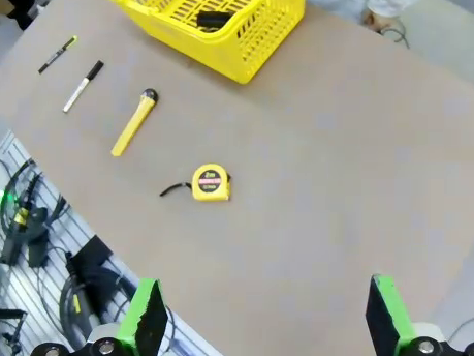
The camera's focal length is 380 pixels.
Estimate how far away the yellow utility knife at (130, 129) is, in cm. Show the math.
Actual size ~ 13.9 cm
Opposite edges: (117, 155), (153, 90)
Size in pixels = sqrt((153 - 117)**2 + (155 - 90)**2) = 74 px
Depth = focal length * actual size / size in pixels = 380 * 13.9 / 74 = 71.4 cm
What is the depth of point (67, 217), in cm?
82.3
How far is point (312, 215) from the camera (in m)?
0.561
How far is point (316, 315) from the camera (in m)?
0.514
